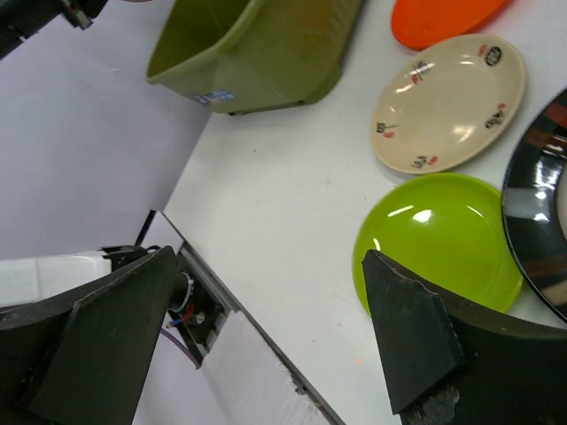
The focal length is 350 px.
### is the spot at pixel [394, 19] behind the spot at pixel [415, 320] depth-wise
A) No B) Yes
B

### The spot at pixel [419, 311] — depth?
A) 4.8 cm B) 18.0 cm C) 9.3 cm D) 34.7 cm
C

### In this picture, how far from the camera is the spot at pixel [159, 320]?
A) 6.5 cm B) 3.2 cm C) 26.6 cm D) 13.1 cm
D

### From the camera, how far is the spot at pixel [322, 370]?
A) 200.0 cm B) 112.4 cm C) 63.2 cm D) 35.5 cm
D

